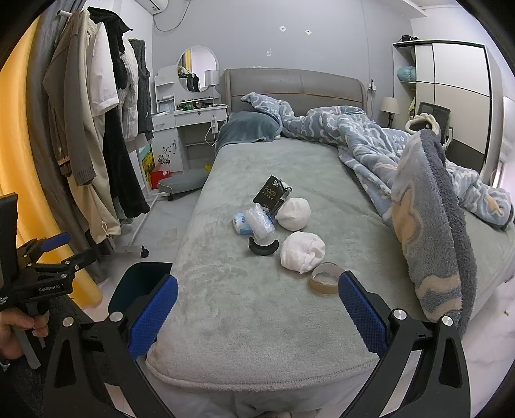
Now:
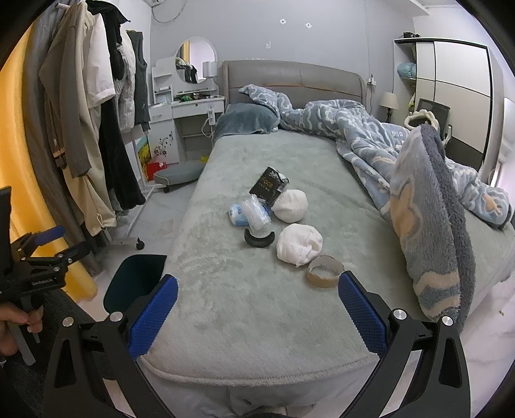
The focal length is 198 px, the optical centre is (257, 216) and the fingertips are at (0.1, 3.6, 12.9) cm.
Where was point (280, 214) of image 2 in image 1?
[284, 222]
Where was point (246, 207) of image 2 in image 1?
[250, 216]
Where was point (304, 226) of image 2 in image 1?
[307, 234]
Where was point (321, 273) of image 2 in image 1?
[324, 280]
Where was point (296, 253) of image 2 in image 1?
[300, 260]
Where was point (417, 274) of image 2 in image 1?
[418, 278]
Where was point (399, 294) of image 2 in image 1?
[401, 297]
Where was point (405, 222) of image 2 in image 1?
[406, 228]
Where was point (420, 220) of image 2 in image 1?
[420, 225]
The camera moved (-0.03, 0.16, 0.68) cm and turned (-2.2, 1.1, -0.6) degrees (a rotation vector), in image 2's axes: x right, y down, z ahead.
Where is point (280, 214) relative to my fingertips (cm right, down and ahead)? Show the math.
Same point in image 1: (284, 222)
Lens distortion: small
Corrected for the turn = (284, 222) rotated by (2.2, -1.1, 0.6) degrees = (280, 215)
Shift in y = 215 - 214 = 1 px, too small to triangulate
Depth ≈ 38.0 cm
Right of the camera = (x - centre x) × depth / focal length = (280 - 257) × 38.0 / 198 = 4.4 cm
Down from the camera = (y - centre y) × depth / focal length = (214 - 216) × 38.0 / 198 = -0.4 cm
Offset = (right, down, depth) - fingertips = (4.4, -0.4, 38.0) - (0.1, 3.6, 12.9) = (4.3, -4.0, 25.1) cm
Would closing now pinch that exact spot? no
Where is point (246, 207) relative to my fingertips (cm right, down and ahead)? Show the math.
Same point in image 1: (250, 216)
Lens distortion: small
Corrected for the turn = (250, 216) rotated by (2.2, -1.1, 0.6) degrees = (246, 208)
Shift in y = 208 - 207 = 1 px, too small to triangulate
Depth ≈ 35.5 cm
Right of the camera = (x - centre x) × depth / focal length = (246 - 257) × 35.5 / 198 = -2.0 cm
Down from the camera = (y - centre y) × depth / focal length = (207 - 216) × 35.5 / 198 = -1.6 cm
Offset = (right, down, depth) - fingertips = (-2.0, -1.6, 35.5) - (0.1, 3.6, 12.9) = (-2.1, -5.2, 22.6) cm
Would closing now pinch that exact spot? no
